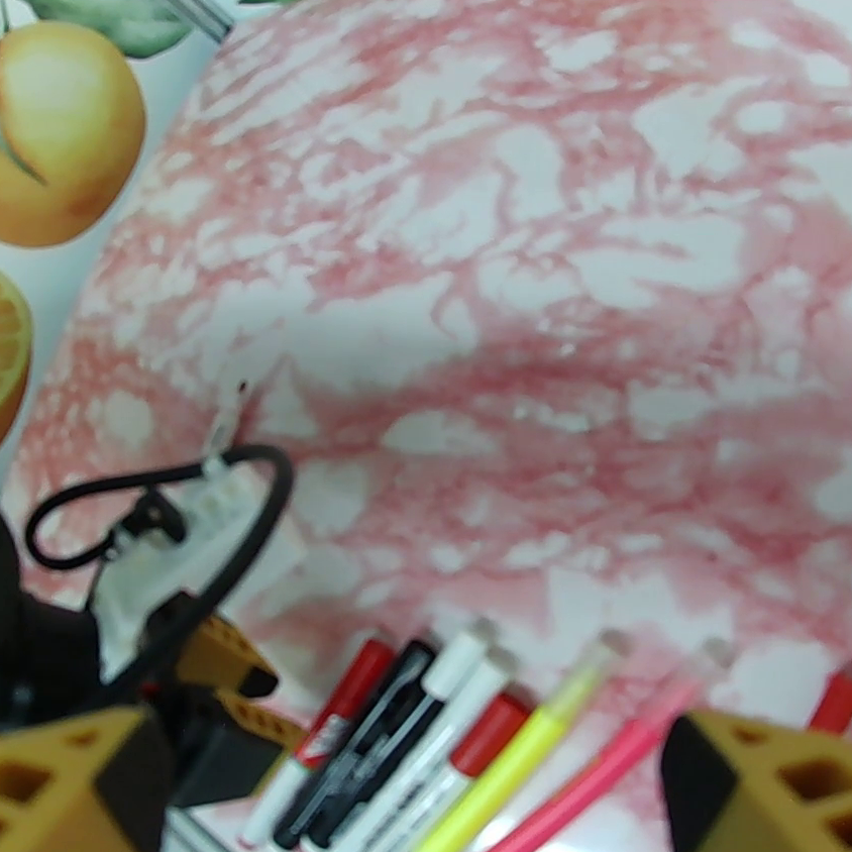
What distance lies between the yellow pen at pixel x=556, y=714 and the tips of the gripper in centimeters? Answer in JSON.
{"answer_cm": 17.6}
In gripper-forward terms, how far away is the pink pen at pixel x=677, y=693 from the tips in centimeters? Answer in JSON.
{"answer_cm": 9.7}
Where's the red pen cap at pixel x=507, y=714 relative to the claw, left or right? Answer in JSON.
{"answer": "right"}
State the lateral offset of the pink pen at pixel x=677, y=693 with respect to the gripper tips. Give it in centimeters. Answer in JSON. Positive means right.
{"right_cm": 9.5}
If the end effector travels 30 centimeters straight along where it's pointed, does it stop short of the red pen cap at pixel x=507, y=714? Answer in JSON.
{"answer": false}
